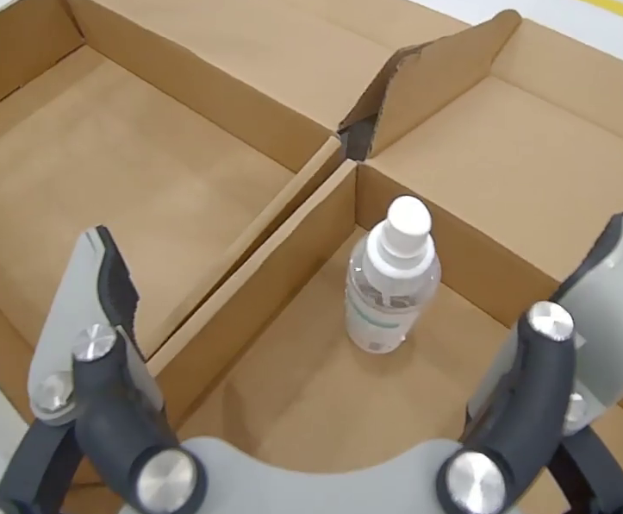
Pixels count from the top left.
Operator: Which is further into the scene, the surface at (307, 224) or the surface at (155, 49)?
Robot: The surface at (155, 49)
Operator: Depth check: is the surface at (363, 423) in front of the surface at (414, 5) from the camera's point of view? True or false?
Robot: True
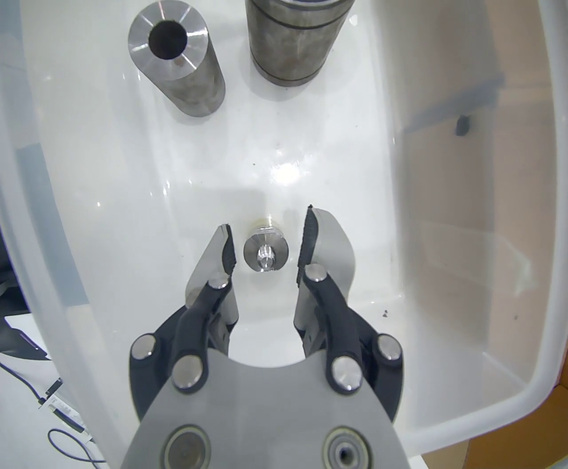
Operator: Which is further into the scene, the surface at (476, 282) or the surface at (390, 406)?
Robot: The surface at (476, 282)
Operator: Depth check: is the surface at (460, 213) in front of the surface at (363, 32) from the camera's point of view? True or false?
Robot: True
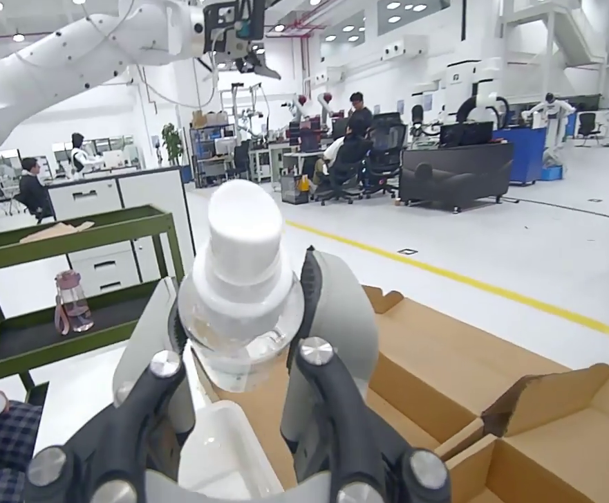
Operator: Which is further into the scene, the surface at (61, 315) or the surface at (273, 173)?
Robot: The surface at (273, 173)
Operator: Depth check: is the surface at (550, 110) in front of the surface at (253, 418) from the camera's point of view? True or false?
Robot: False
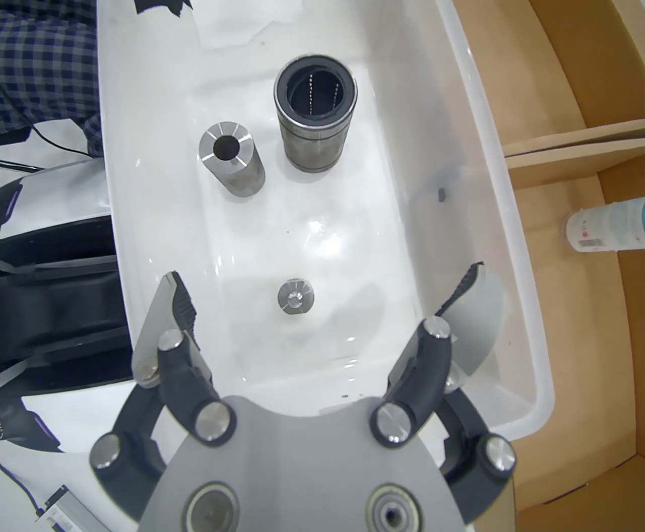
Operator: Which is further into the scene, the surface at (72, 56) or the surface at (435, 270)?
Robot: The surface at (72, 56)
Operator: Depth check: is the surface at (322, 354) in front of the surface at (513, 262) from the camera's point of view? True or false?
Robot: False
